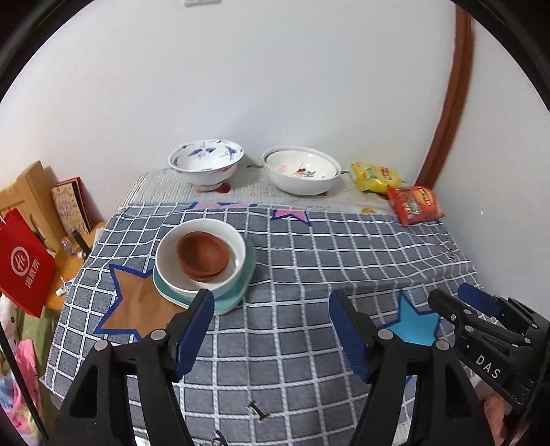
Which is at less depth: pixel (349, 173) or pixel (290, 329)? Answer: pixel (290, 329)
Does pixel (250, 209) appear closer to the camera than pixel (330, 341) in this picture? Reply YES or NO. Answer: NO
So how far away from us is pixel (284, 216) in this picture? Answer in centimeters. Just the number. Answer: 42.8
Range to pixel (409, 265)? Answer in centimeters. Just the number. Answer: 37.3
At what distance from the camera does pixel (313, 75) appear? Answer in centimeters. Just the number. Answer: 42.0
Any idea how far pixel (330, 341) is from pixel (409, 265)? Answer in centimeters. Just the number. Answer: 24.9
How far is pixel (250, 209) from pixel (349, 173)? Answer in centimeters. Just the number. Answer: 37.8
